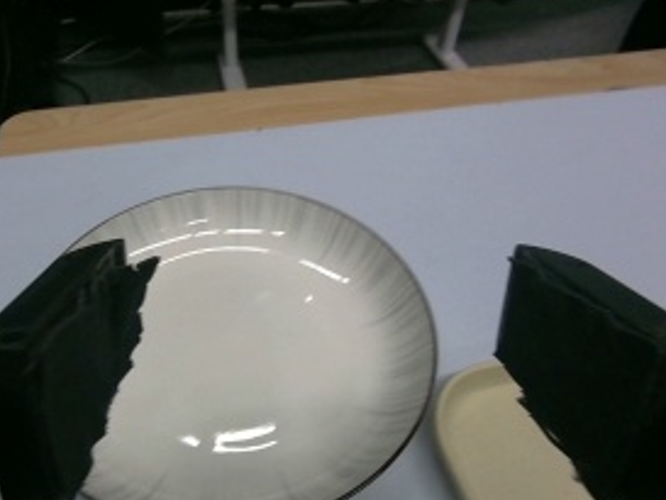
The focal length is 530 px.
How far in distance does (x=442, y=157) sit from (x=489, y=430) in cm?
20.6

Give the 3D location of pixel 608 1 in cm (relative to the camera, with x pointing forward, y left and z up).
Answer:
(239.7, -115.0, 105.0)

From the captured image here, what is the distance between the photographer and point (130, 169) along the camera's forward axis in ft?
1.133

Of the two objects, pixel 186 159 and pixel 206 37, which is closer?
pixel 186 159

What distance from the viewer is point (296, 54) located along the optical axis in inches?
70.34

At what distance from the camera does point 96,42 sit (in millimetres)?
1598

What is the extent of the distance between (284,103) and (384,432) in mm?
320

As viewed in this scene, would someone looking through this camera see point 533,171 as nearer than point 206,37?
Yes

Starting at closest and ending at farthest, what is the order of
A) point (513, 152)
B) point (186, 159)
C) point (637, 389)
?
point (637, 389) → point (186, 159) → point (513, 152)

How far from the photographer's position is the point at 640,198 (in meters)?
0.372

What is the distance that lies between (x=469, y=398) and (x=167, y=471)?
135mm

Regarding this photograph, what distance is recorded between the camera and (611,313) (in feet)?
0.259

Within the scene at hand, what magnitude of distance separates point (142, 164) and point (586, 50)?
6.823 feet

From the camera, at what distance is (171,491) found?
0.637 feet

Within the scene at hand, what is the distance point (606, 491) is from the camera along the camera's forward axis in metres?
0.078

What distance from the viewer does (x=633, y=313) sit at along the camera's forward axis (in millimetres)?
78

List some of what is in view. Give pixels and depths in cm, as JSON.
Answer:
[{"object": "plate", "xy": [264, 357], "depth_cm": 24.7}]

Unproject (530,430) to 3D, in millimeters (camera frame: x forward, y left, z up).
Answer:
(241, -85, -79)
